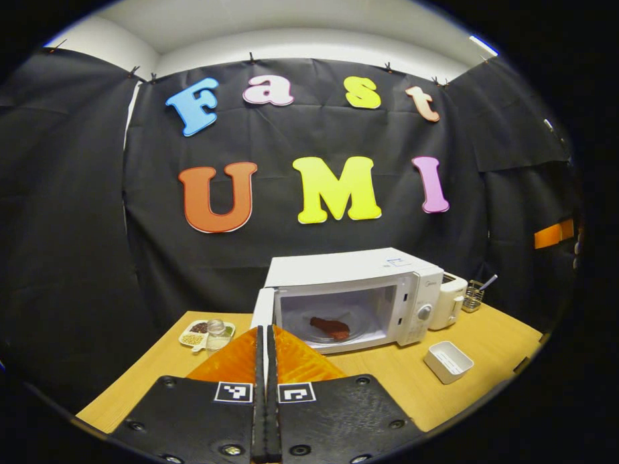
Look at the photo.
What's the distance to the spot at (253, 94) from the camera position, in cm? approx. 74.3 centimetres
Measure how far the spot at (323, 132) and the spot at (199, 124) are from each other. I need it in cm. approx. 52.6 centimetres
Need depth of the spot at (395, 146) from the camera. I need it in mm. approx. 859 millimetres
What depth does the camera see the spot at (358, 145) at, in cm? approx. 84.7 centimetres
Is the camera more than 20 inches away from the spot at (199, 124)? yes
